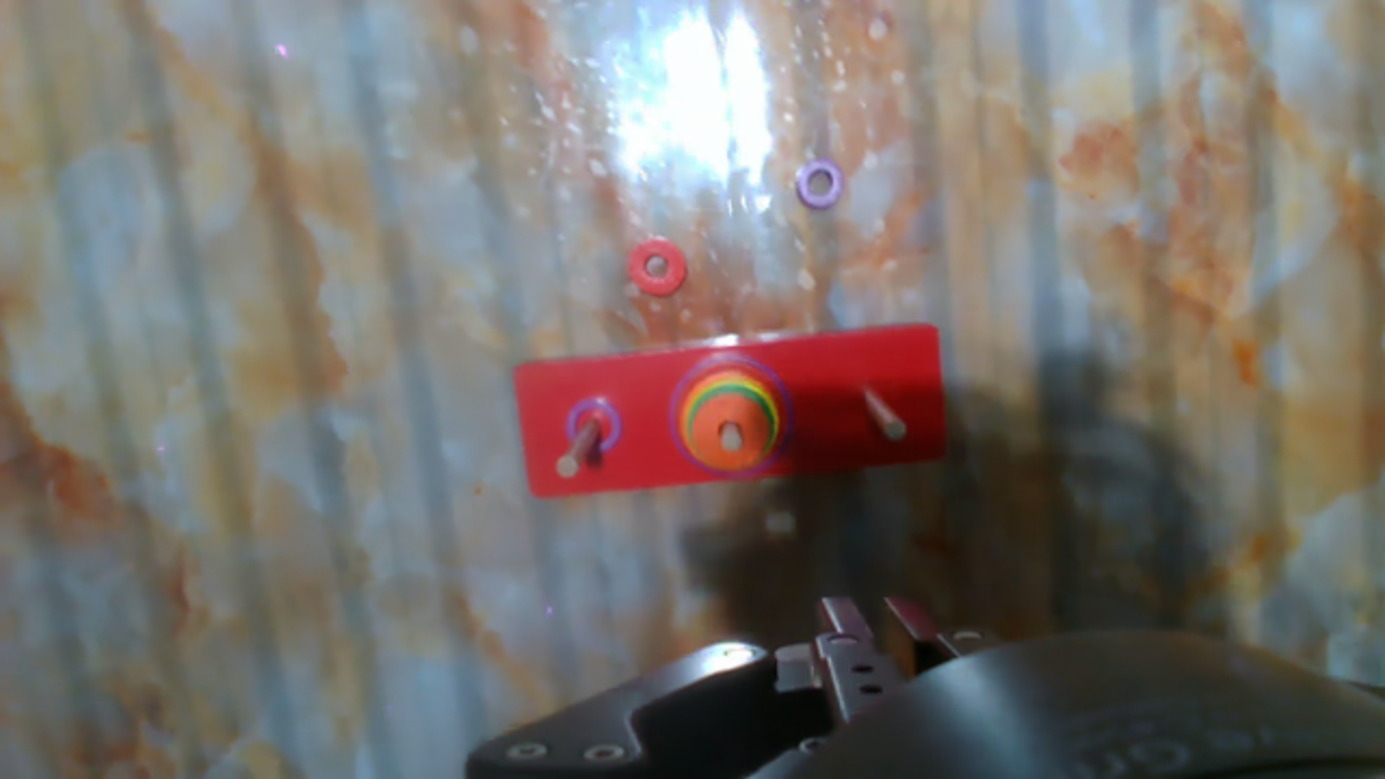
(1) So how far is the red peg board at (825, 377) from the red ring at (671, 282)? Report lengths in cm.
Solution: 7.6 centimeters
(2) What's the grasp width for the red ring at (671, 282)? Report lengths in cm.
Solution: 2.5 centimeters
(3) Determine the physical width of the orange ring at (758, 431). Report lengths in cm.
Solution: 3.1 centimeters
